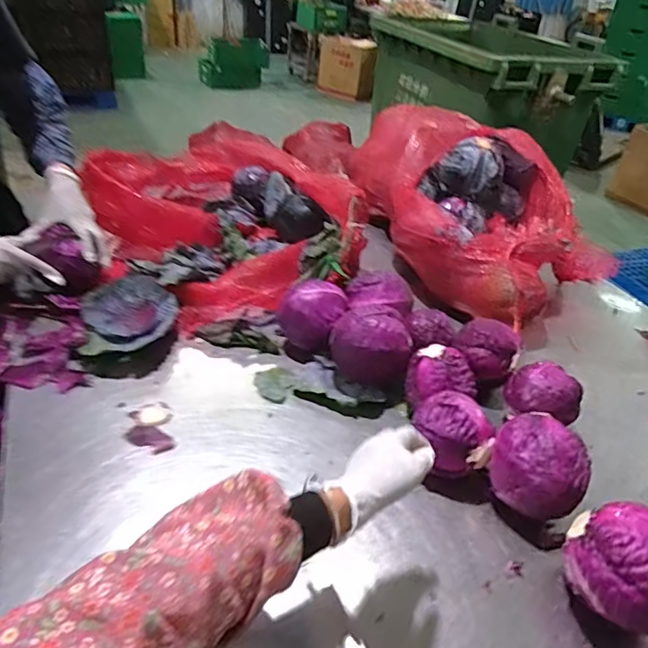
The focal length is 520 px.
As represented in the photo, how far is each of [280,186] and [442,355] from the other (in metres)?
0.63

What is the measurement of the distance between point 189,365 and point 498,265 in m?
0.60

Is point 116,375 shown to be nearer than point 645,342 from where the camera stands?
Yes

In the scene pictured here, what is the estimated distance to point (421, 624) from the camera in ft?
1.90

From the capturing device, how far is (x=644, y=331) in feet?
3.58

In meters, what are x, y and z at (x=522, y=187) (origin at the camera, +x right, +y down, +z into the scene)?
(0.503, -0.344, 1.322)

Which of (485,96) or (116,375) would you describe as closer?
(116,375)

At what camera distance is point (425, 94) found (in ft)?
8.09

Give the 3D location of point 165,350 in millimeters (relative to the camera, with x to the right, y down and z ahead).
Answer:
(-270, 45, 892)

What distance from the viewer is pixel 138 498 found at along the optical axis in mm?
680

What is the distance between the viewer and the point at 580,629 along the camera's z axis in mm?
591

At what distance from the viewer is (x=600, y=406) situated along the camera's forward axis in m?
0.91

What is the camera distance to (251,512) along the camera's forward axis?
0.41m

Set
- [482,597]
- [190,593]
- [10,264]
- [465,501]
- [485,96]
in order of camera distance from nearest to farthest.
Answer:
[190,593]
[482,597]
[465,501]
[10,264]
[485,96]

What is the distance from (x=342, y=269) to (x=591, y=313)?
0.57 m

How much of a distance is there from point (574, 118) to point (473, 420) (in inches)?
84.07

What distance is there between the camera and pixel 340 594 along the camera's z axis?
60.4 cm

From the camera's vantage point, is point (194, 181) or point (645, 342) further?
point (194, 181)

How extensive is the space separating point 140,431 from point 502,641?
1.753 ft

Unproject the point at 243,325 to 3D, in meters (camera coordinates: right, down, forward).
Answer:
(-0.142, 0.003, 0.925)

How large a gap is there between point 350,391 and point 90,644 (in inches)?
25.25

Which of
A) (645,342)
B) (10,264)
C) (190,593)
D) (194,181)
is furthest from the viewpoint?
(194,181)

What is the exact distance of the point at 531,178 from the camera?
129.4 centimetres
